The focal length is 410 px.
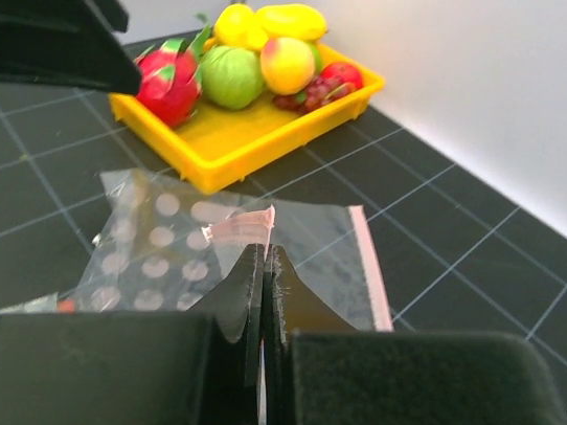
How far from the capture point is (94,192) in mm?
474

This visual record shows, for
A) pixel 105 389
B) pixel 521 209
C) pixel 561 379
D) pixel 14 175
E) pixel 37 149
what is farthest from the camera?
pixel 521 209

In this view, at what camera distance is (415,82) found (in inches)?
25.97

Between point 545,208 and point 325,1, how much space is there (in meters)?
0.494

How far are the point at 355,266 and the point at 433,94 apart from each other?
0.341 metres

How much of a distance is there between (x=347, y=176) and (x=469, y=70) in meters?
0.236

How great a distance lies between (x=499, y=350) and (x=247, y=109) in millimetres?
627

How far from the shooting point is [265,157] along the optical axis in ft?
1.740

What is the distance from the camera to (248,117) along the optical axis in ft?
2.039

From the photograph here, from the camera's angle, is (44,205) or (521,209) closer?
(44,205)

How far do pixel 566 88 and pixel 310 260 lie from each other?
38.9 centimetres

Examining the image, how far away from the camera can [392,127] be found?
681mm

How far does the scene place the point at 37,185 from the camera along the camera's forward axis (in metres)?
0.465

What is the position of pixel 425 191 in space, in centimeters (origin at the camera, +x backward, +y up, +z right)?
(-58.2, 3.0, 19.9)

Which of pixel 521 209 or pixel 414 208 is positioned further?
pixel 521 209

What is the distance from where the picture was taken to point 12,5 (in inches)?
5.79

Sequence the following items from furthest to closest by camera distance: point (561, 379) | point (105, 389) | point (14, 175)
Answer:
point (14, 175) > point (561, 379) > point (105, 389)

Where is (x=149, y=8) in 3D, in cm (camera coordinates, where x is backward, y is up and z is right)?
(-75.2, 38.1, -25.2)

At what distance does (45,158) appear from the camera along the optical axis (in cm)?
49.5

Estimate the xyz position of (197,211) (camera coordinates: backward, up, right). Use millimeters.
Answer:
(-474, 1, -100)

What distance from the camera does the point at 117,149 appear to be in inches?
20.86

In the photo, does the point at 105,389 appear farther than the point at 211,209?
No

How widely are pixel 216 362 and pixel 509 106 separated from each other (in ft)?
2.094
